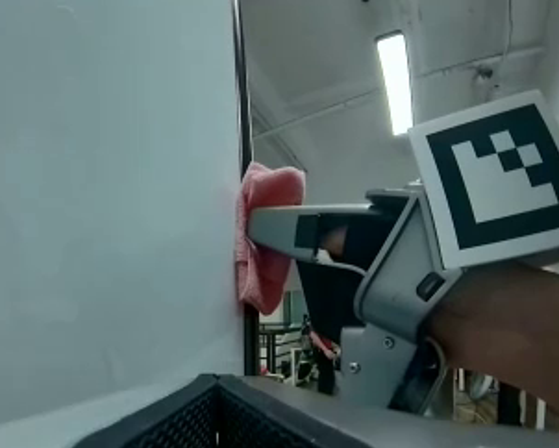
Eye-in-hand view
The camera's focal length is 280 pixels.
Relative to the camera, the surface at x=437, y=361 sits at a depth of 12.5cm.
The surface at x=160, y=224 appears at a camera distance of 15.0cm.
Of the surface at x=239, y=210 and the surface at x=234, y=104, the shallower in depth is the surface at x=239, y=210.
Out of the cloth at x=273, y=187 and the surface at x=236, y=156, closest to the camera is the cloth at x=273, y=187.
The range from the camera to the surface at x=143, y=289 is 13.1cm.
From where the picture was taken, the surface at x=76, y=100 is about 11.0cm away.
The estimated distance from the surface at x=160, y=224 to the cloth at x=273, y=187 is 9.0cm.
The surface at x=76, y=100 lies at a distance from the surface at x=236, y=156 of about 14.5cm.
